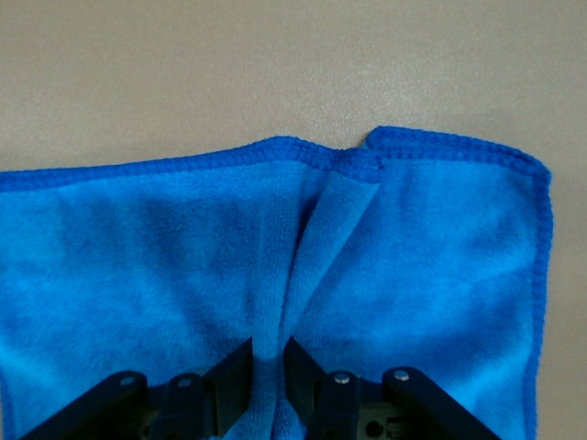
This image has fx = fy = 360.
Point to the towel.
x=413, y=258

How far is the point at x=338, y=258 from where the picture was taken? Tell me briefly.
145 mm, roughly.

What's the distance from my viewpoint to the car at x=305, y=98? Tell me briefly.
The camera can't see the car from here.

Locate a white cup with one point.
This image doesn't seem to have a white cup in it.

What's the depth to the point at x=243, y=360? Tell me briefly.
Depth: 131 mm.

